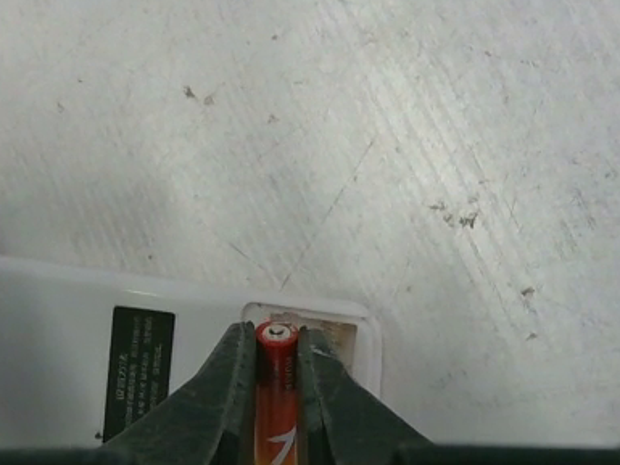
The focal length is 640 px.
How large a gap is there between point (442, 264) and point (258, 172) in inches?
2.19

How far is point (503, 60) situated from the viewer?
16.9 centimetres

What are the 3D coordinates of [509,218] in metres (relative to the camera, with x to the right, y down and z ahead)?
(0.051, -0.004, 0.165)

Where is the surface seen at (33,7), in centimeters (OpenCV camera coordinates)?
(-8.4, -6.8, 19.2)

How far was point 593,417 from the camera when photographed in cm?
15.8

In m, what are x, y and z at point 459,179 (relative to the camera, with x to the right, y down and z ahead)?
(0.039, -0.014, 0.168)

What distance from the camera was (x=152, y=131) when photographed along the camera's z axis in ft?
0.600

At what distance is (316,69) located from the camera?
177mm

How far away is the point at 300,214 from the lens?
0.571ft

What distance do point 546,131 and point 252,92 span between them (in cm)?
7.9

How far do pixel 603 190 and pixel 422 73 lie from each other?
55 mm

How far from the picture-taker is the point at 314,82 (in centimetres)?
17.6

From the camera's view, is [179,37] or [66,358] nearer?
[66,358]

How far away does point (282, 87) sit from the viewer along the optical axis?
178 mm

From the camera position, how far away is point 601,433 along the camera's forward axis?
0.516 ft

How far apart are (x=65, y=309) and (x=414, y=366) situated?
93 millimetres

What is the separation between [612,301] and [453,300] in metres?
0.039

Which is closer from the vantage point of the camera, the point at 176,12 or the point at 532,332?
the point at 532,332

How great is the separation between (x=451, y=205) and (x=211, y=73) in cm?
7.6

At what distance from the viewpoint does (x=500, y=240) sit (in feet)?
0.542
